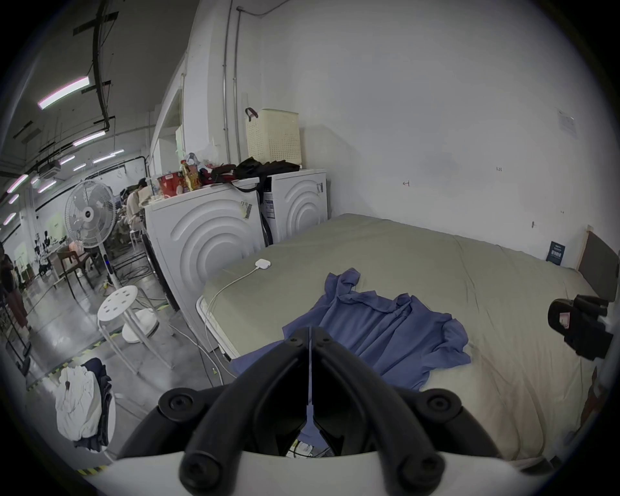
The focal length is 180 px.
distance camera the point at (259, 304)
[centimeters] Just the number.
52.4
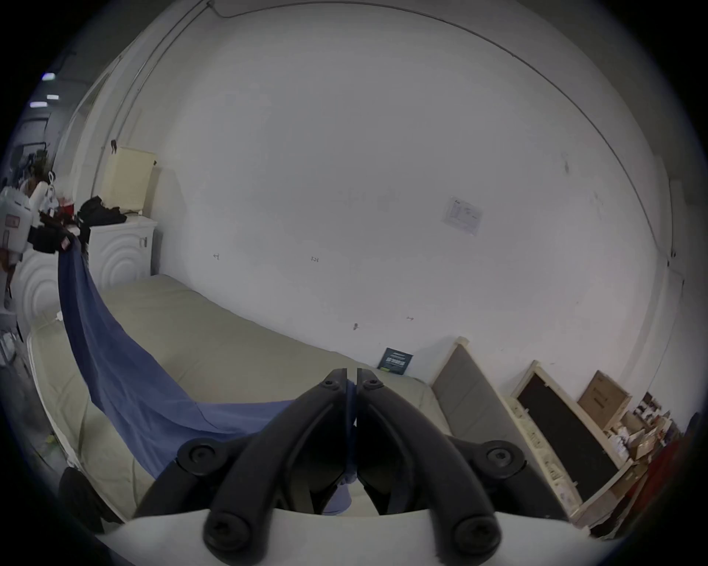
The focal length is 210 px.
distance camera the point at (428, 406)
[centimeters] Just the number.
90.0
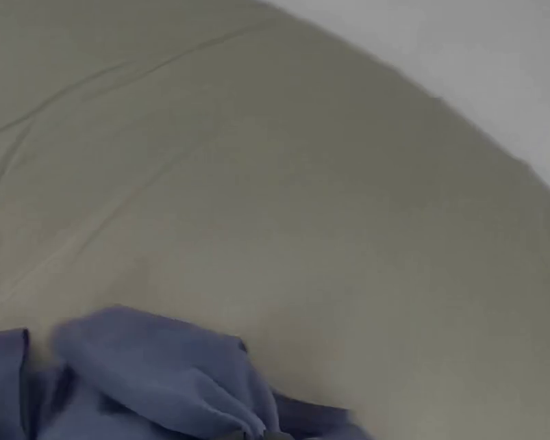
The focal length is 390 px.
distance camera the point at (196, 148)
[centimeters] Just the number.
34.8
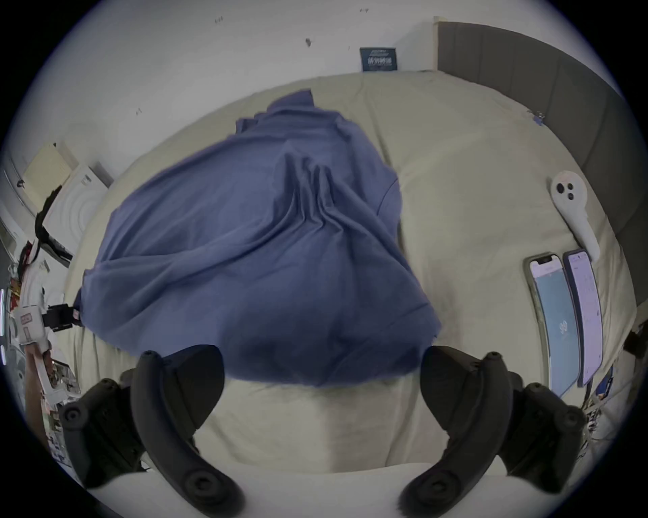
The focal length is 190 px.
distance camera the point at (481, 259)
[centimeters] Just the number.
13.0
